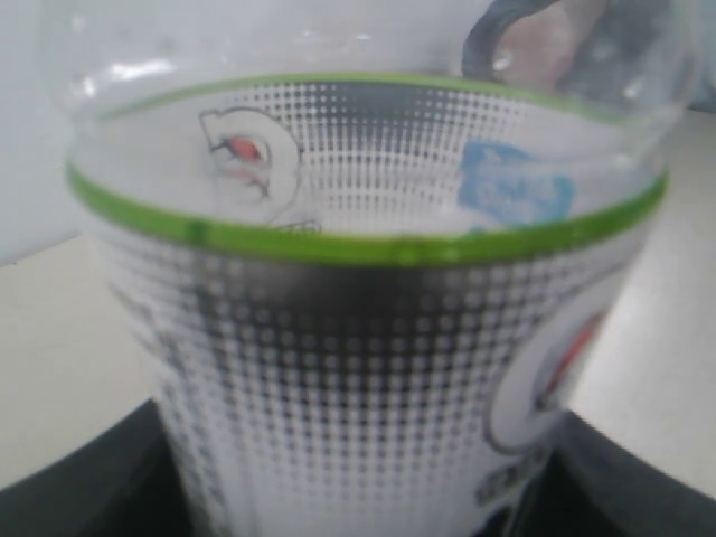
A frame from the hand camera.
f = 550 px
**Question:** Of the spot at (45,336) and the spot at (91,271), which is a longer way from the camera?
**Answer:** the spot at (91,271)

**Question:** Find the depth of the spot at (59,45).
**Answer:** 300 mm

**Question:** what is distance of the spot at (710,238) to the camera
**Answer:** 369 mm

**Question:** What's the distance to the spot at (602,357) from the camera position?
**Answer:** 257 mm

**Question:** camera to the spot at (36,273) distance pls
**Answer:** 305 mm

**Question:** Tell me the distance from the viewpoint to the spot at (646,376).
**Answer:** 247 mm

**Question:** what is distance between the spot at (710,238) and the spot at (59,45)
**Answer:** 414 mm

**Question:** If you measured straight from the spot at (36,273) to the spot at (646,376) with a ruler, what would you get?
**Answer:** 312 mm

